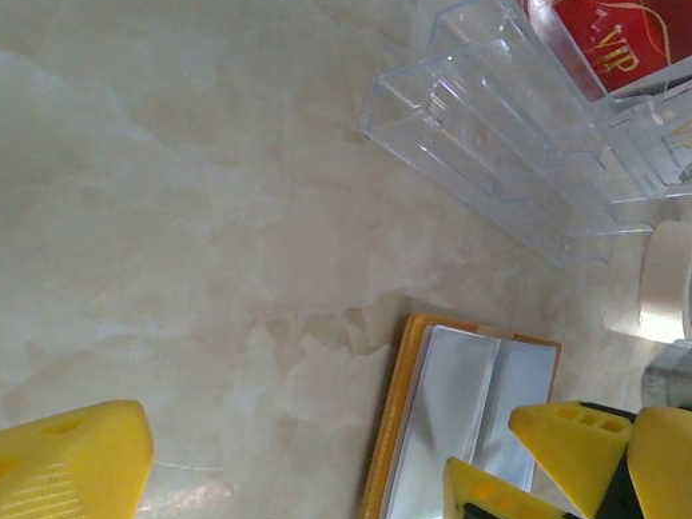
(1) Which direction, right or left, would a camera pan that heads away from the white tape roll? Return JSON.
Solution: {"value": "left"}
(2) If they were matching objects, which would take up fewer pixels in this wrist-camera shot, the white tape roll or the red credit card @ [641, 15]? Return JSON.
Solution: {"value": "the white tape roll"}
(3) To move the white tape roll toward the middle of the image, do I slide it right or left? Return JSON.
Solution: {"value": "left"}
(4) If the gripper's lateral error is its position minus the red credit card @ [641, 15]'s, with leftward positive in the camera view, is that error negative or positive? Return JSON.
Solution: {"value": "positive"}
